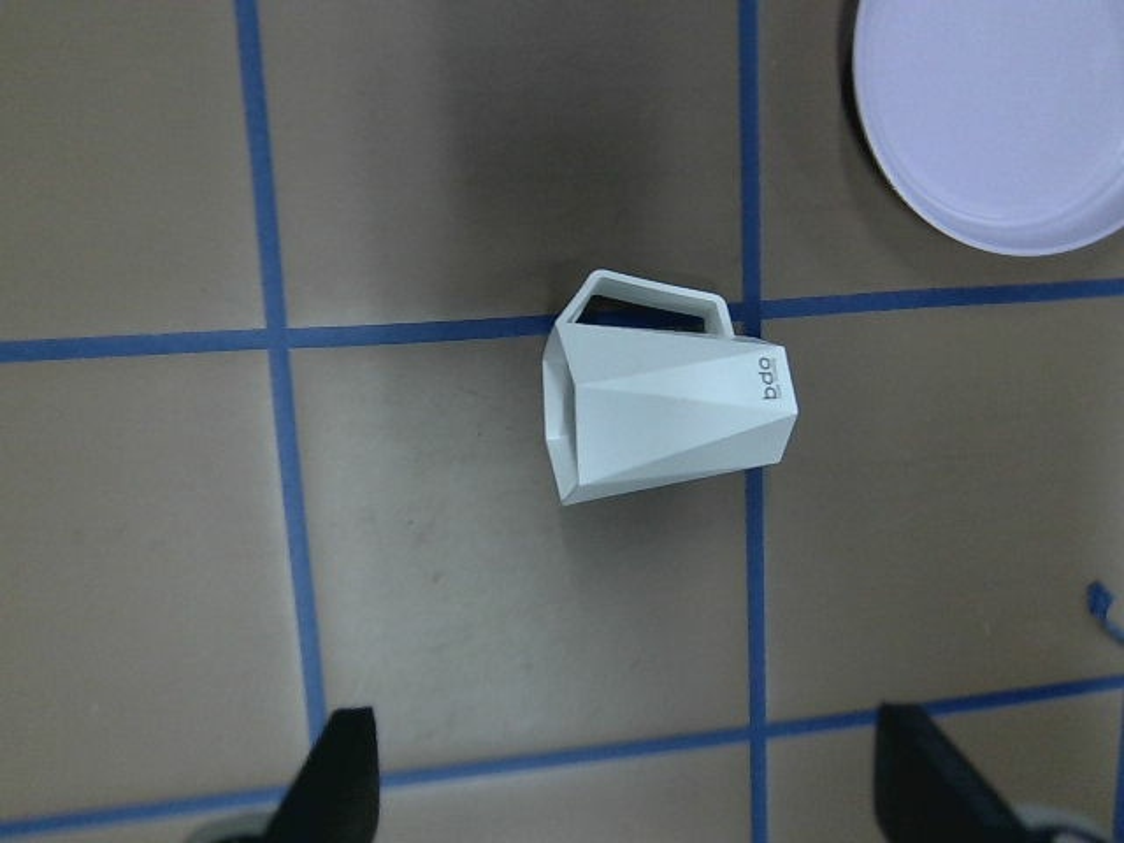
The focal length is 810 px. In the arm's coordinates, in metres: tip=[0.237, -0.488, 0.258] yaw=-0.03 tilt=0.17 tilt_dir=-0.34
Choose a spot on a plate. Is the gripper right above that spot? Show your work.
Plate: pixel (993, 97)
Going straight down, the gripper lands at: (510, 459)
Gap right in the image ≈ 0.254 m
Gap up in the image ≈ 0.182 m
Image right, in the arm's axes = (cos(yaw), sin(yaw)) = (cos(-0.03), sin(-0.03)) = (1.000, -0.030)
Image up, in the arm's axes = (-sin(yaw), cos(yaw)) = (0.030, 1.000)
Move = gap right × image right + gap up × image up = 0.254 × (1.000, -0.030) + 0.182 × (0.030, 1.000) = (0.259, 0.174) m
New position = tip + move = (0.237, -0.488) + (0.259, 0.174) = (0.496, -0.314) m
Distance to move = √(0.259² + 0.174²) = 0.312 m
Lined up (within 0.02 m)? 0.312 ≥ 0.02, so no
